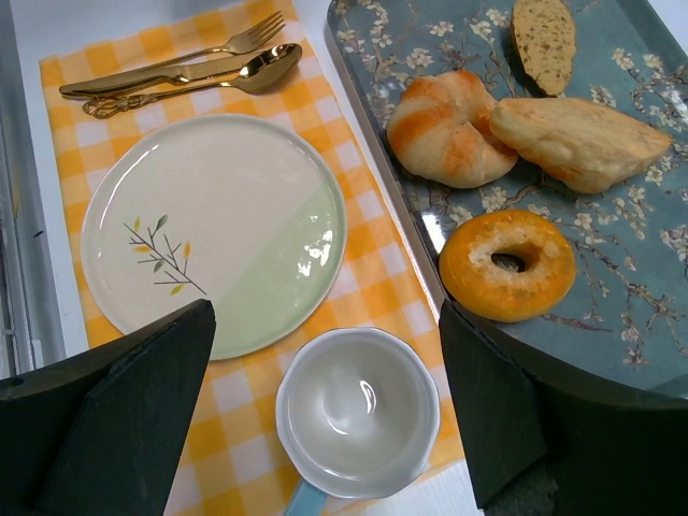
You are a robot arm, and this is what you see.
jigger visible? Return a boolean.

false

Where in the image do you see any bread, and how far from the camera (in inches)?

x=507, y=263, 13.4 in

I want to know how far pixel x=223, y=145 is from the camera. I need it in inches. Tell me briefly.

14.4 in or so.

Locate the white cup and estimate the distance from the camera (inches).

x=357, y=409, 11.8 in

